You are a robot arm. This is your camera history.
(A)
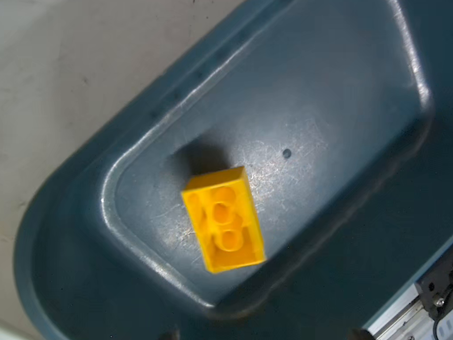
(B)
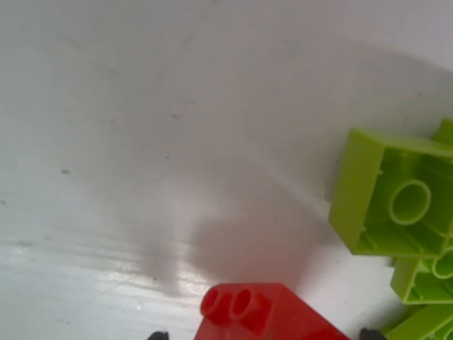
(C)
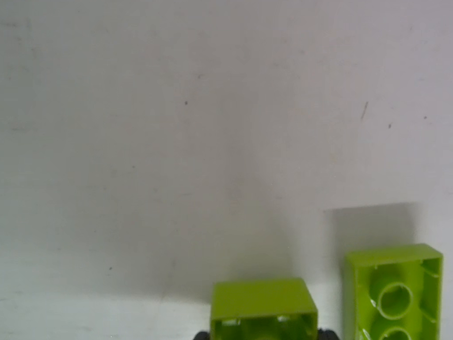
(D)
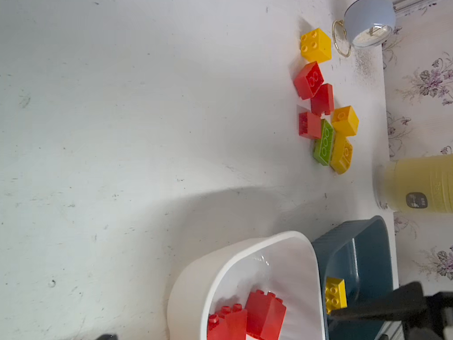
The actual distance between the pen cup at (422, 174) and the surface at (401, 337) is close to 38.7 cm.
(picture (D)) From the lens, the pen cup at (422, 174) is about 55.9 cm away.
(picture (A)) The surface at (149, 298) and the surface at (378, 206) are 15.8 cm apart.
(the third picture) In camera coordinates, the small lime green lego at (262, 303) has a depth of 9.5 cm.
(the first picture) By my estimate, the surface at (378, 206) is 19.9 cm from the camera.
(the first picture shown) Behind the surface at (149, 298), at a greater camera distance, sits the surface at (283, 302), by 2.8 cm.
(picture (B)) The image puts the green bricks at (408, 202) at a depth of 8.3 cm.
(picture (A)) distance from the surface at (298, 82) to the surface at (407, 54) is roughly 8.0 cm
